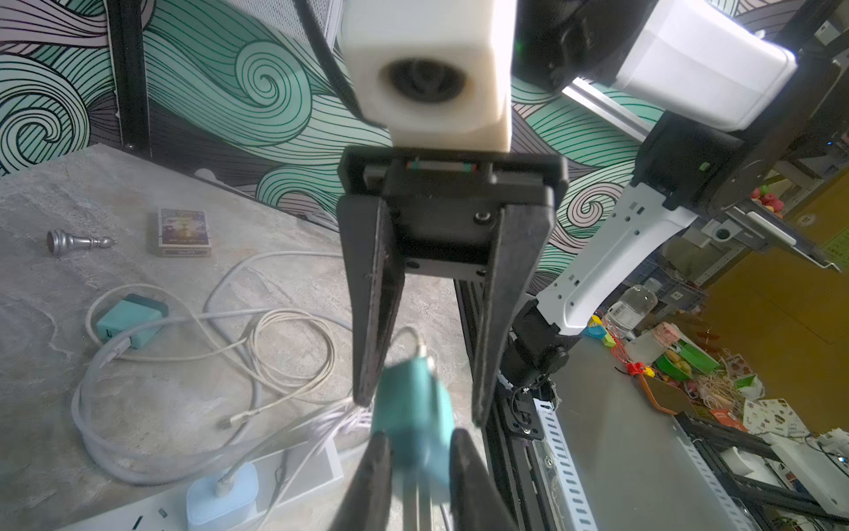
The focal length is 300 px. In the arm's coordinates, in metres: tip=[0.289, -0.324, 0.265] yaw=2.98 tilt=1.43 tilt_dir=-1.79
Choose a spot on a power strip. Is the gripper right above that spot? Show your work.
Power strip: at (157, 513)
Where the gripper would land: (419, 439)
Gap right in the image: about -0.120 m
Gap up in the image: about 0.034 m (measured parallel to the ground, though from here the point appears below the landing spot)
Image right, in the arm's axes = (cos(yaw), sin(yaw)) = (cos(2.98), sin(2.98)) = (-0.987, 0.161)
Image up, in the arm's axes = (-sin(yaw), cos(yaw)) = (-0.161, -0.987)
Move = gap right * image right + gap up * image up = -0.120 * (-0.987, 0.161) + 0.034 * (-0.161, -0.987) = (0.113, -0.053) m
New position = tip + move = (0.289, -0.324) + (0.113, -0.053) = (0.402, -0.377) m
Distance to move = sqrt(0.113^2 + (-0.053)^2) = 0.125 m
Lined up (within 0.02 m)? 0.125 >= 0.02, so no
